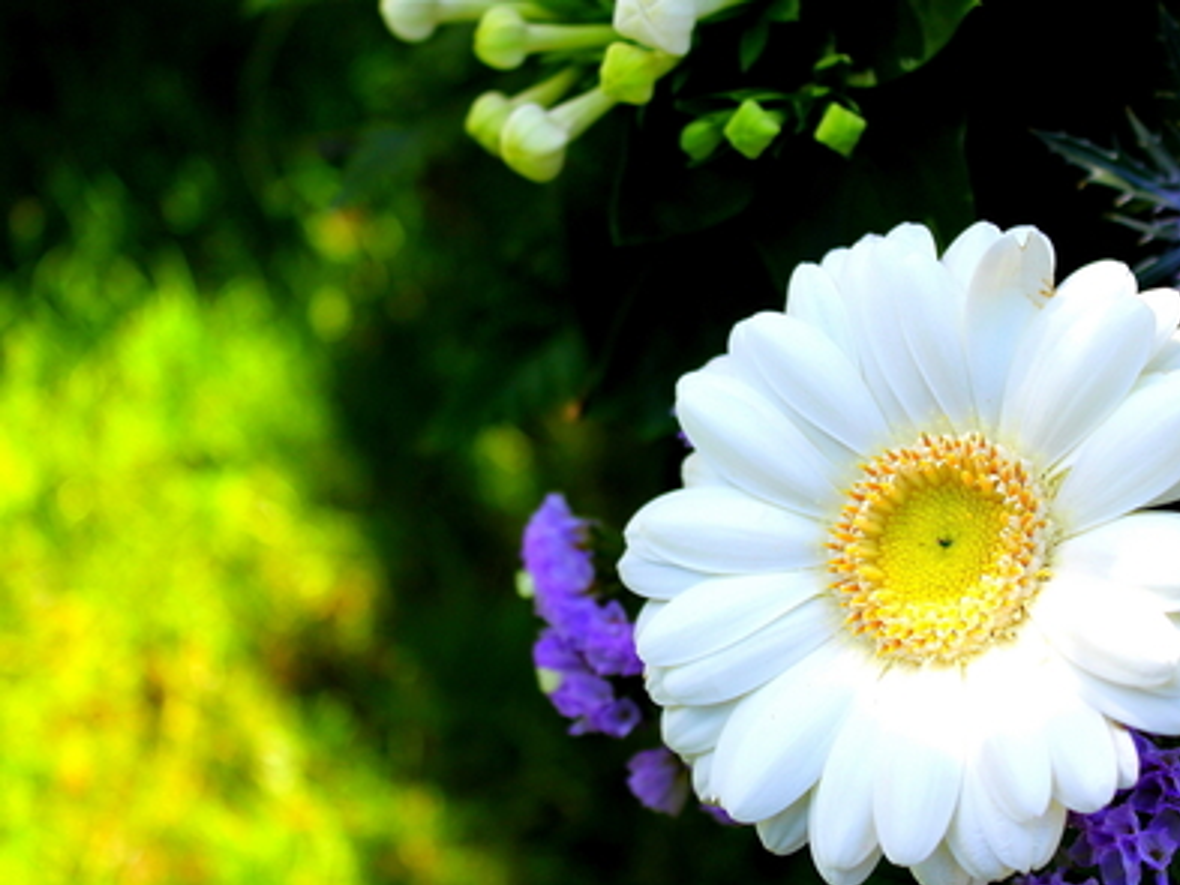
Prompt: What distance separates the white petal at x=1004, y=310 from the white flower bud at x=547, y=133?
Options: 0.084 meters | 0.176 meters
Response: 0.084 meters

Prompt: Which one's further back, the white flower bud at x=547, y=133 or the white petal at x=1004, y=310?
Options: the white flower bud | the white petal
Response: the white flower bud

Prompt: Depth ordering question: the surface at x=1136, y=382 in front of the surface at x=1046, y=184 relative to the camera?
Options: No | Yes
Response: Yes

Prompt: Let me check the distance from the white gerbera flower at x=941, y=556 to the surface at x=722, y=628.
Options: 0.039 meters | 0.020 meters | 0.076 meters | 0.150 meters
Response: 0.039 meters

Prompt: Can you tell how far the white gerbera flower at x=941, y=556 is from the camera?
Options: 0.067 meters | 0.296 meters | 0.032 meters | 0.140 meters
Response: 0.296 meters

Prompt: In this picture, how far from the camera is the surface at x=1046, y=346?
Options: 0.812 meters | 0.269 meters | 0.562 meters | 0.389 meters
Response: 0.269 meters

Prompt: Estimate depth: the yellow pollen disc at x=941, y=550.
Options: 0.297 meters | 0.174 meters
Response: 0.297 meters

